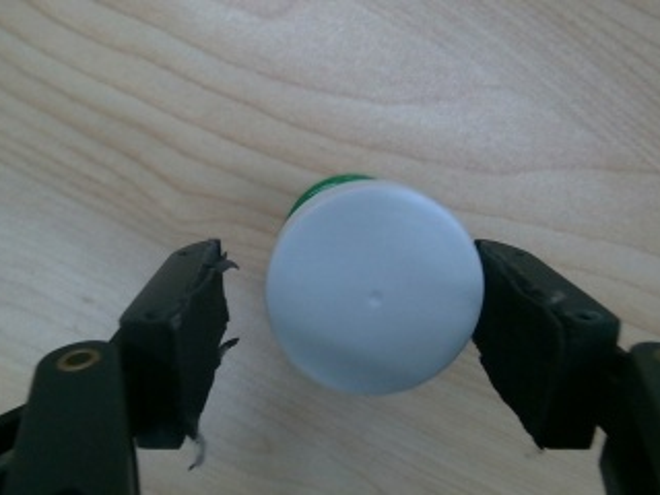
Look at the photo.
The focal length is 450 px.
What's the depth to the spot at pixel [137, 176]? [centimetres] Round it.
The depth is 13 centimetres.
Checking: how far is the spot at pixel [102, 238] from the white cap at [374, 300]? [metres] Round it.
Around 0.10 metres, point to point.
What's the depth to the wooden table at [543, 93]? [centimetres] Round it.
I'd say 13 centimetres.
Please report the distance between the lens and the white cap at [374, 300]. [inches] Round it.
It's about 3 inches away.
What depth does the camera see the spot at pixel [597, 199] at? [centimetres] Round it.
Its depth is about 13 centimetres.
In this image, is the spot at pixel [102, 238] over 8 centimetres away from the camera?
Yep.
